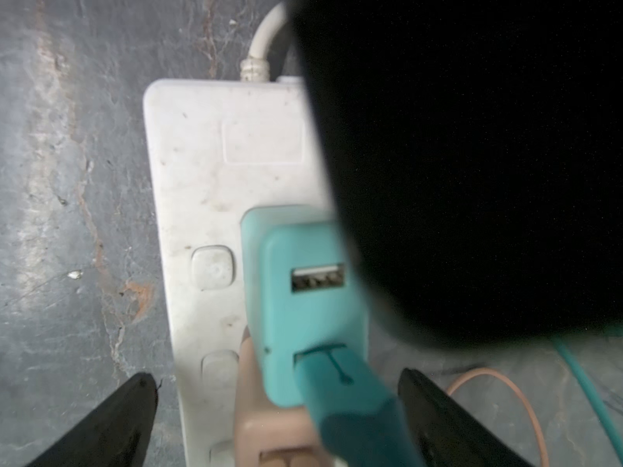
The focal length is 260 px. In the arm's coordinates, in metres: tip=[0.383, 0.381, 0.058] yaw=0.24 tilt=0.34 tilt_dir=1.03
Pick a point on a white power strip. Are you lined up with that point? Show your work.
White power strip: pixel (231, 141)
Spot straight below the gripper: (258, 314)
Error right in the picture: about -0.015 m
Error up in the picture: about 0.079 m
Picture right, in the arm's axes = (cos(yaw), sin(yaw)) = (cos(0.24), sin(0.24)) = (0.971, 0.238)
Picture up, in the arm's axes = (-sin(yaw), cos(yaw)) = (-0.238, 0.971)
Move = error right * picture right + error up * picture up = -0.015 * (0.971, 0.238) + 0.079 * (-0.238, 0.971) = (-0.033, 0.073) m
Goal = tip + move = (0.383, 0.381) + (-0.033, 0.073) = (0.350, 0.454) m
Length of the move = sqrt((-0.033)^2 + 0.073^2) = 0.080 m
Lined up (within 0.02 m)? 0.080 >= 0.02, so no
